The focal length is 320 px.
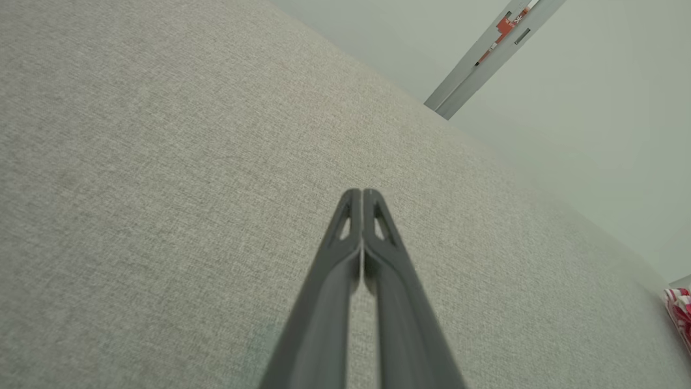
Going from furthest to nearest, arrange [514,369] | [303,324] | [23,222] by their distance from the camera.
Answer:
1. [514,369]
2. [23,222]
3. [303,324]

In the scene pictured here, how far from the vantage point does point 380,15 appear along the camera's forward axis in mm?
621

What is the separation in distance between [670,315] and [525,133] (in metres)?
0.442

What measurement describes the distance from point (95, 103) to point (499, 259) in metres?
0.308

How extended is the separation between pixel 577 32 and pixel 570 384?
63.4 cm

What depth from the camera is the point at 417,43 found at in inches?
25.36

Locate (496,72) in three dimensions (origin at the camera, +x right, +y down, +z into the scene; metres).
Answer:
(0.323, -0.262, 0.653)

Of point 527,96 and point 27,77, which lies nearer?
point 27,77

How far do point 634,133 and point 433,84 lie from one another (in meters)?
0.472

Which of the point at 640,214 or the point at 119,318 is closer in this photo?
the point at 119,318

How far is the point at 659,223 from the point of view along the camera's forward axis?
0.820 m

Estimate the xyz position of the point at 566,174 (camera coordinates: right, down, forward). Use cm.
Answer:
(56.1, -5.0, 78.0)

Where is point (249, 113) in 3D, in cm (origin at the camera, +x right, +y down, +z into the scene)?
(-6.8, -5.8, 22.4)

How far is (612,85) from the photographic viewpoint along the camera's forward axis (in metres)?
0.621

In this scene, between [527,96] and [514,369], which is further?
[527,96]

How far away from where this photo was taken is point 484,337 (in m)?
0.214

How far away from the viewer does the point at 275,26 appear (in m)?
0.334

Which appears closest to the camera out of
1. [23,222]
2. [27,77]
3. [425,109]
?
[23,222]

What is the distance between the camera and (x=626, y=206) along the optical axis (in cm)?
80.9

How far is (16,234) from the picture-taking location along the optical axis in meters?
0.127

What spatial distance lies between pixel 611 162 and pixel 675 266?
1.635 ft

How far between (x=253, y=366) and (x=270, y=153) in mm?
125

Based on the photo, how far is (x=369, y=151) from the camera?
26.9cm
